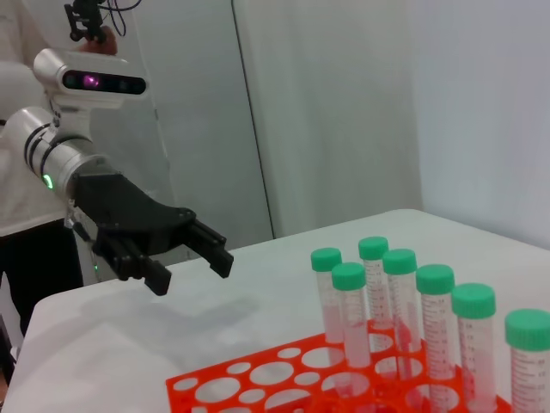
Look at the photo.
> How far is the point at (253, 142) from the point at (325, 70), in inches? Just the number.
32
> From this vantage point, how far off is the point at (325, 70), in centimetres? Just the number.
141
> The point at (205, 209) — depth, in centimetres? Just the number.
221
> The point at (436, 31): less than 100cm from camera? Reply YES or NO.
YES
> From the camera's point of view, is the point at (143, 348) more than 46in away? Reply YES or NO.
NO
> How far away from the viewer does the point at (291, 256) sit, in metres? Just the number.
0.75
